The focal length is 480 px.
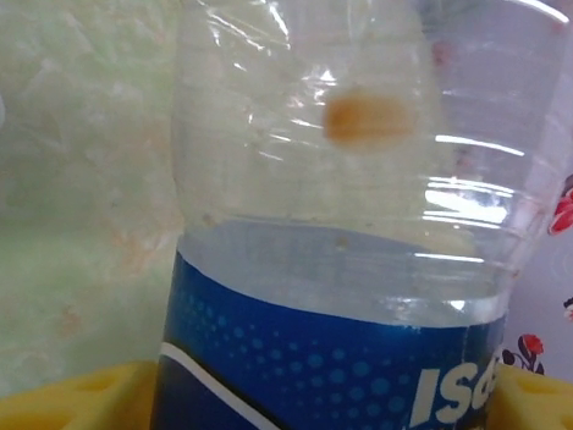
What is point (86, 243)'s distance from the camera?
25.3 cm

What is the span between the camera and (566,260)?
63.9 centimetres

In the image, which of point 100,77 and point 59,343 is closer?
point 59,343

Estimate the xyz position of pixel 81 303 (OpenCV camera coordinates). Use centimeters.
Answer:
(-10.2, 4.4, 24.4)

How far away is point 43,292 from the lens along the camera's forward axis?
0.23 metres

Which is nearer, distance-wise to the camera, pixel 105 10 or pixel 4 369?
pixel 4 369

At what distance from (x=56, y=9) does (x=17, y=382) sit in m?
0.20

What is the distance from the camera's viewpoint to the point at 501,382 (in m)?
0.08

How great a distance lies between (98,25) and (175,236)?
135 millimetres

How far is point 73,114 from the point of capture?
0.26m

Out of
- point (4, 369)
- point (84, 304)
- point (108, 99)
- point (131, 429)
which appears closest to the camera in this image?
point (131, 429)

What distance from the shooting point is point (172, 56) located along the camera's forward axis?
0.33m

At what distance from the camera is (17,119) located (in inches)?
9.54

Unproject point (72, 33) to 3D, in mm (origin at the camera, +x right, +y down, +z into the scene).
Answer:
(-122, -103, 275)

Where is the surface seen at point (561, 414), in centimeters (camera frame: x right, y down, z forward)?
(4.0, 2.9, 6.8)

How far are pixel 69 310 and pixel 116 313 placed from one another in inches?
0.97

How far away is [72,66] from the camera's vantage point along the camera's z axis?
0.27 m

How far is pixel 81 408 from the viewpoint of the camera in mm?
74

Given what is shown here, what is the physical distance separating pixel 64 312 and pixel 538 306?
632 millimetres

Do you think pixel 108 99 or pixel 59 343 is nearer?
pixel 59 343

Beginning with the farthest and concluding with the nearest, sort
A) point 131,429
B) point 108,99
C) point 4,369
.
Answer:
1. point 108,99
2. point 4,369
3. point 131,429

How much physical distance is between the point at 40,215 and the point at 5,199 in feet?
0.06

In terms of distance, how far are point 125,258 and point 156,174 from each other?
0.06m
